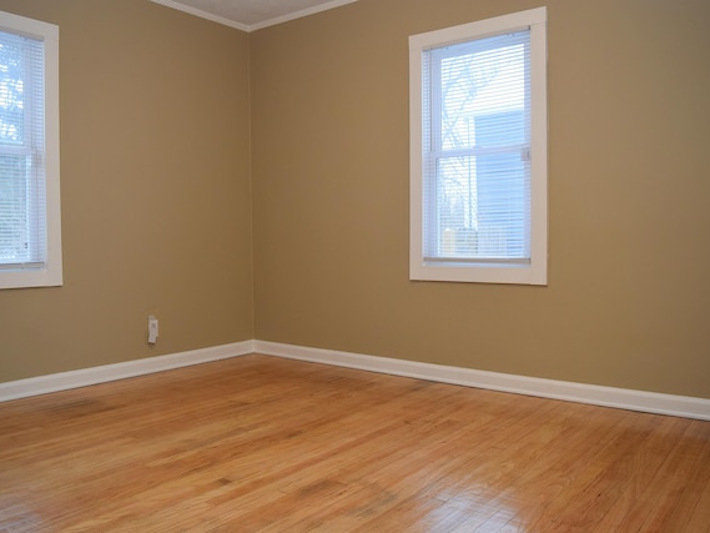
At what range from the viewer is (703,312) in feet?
11.4

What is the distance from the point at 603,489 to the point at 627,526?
32 cm

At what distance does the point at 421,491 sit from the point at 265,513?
24.5 inches

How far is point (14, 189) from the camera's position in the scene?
3.97m

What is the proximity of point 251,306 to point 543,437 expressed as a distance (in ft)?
9.71

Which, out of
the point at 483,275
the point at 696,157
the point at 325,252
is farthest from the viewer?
the point at 325,252

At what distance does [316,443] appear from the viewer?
3.13 metres

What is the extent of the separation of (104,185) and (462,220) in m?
2.45

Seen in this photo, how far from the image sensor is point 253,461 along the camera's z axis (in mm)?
2873

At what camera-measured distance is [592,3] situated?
3.77 m

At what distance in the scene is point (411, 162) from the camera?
178 inches

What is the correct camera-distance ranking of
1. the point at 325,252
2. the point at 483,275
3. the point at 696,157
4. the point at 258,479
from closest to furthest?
the point at 258,479 → the point at 696,157 → the point at 483,275 → the point at 325,252

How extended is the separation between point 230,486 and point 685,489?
1.79m

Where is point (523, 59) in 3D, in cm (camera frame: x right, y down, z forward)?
(105, -129, 404)

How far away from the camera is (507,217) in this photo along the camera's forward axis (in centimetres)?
415

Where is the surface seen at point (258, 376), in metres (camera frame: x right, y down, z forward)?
(-0.69, 0.79, 4.62)

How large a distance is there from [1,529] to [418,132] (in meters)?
3.36

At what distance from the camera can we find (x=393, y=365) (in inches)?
184

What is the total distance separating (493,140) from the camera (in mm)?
4193

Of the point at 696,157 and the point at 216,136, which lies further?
the point at 216,136

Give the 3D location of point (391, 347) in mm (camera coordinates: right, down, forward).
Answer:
(262, 589, 4710)

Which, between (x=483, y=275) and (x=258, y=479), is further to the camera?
(x=483, y=275)

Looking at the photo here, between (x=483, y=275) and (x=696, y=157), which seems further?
(x=483, y=275)
